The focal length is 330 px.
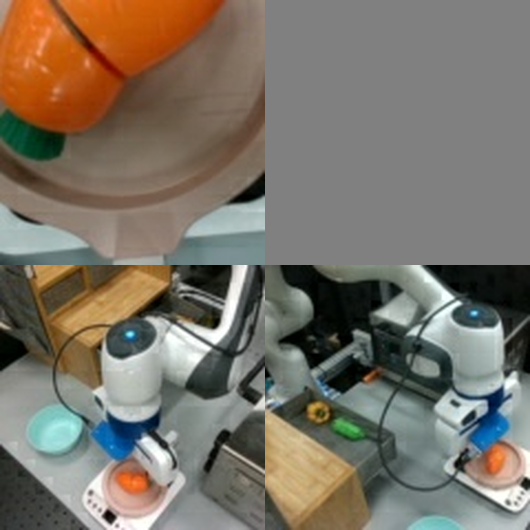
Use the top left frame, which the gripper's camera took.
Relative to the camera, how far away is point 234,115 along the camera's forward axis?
0.116m

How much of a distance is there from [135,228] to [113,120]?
40 mm

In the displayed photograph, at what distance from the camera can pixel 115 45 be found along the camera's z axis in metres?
0.079

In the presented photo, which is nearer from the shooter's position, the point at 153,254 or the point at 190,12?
the point at 190,12

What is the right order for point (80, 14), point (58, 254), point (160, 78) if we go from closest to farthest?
point (80, 14) → point (160, 78) → point (58, 254)

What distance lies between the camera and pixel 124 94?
115 millimetres

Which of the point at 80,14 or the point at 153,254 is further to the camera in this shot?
the point at 153,254

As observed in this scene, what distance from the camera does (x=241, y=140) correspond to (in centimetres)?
11.5

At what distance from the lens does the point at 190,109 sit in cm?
11.7

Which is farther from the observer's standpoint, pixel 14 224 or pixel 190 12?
pixel 14 224

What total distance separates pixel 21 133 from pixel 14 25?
3.0 centimetres

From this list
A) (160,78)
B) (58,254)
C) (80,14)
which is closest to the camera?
(80,14)

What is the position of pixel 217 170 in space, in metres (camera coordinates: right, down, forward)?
(0.026, 0.010, 0.116)

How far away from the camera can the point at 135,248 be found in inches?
4.90

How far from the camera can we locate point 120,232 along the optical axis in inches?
4.84

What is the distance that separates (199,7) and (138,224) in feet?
0.248

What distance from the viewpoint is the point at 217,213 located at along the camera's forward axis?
0.141 metres

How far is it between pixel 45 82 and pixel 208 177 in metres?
0.065

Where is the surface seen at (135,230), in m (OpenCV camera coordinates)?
(-0.003, 0.032, 0.122)

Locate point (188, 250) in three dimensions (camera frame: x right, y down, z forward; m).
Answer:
(0.025, 0.060, 0.186)

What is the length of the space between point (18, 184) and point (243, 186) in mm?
78

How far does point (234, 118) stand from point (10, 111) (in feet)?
0.239

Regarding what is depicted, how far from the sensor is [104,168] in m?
0.125
